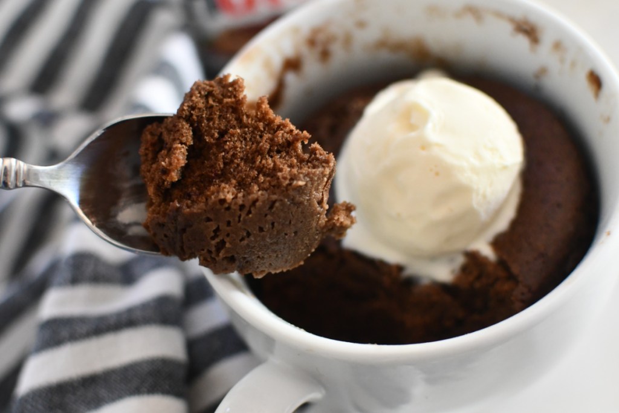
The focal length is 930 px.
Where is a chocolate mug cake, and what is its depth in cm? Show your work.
Location: (480, 279)
Opposite edges: (284, 318), (591, 178)
Size in pixels = sqrt((591 - 284)^2 + (318 - 178)^2) = 337 px
True size ≈ 7.9 cm
Distance = focal length * true size / size in pixels = 930 * 7.9 / 337 = 21.8 cm
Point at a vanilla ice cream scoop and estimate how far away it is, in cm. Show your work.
Location: (430, 175)
Opposite edges: (396, 262), (465, 85)
Size in pixels = sqrt((465 - 396)^2 + (262 - 85)^2) = 190 px
True size ≈ 4.3 cm
Distance = focal length * true size / size in pixels = 930 * 4.3 / 190 = 21.0 cm
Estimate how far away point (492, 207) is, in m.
0.213
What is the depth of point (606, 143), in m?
0.215
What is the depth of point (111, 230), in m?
0.208
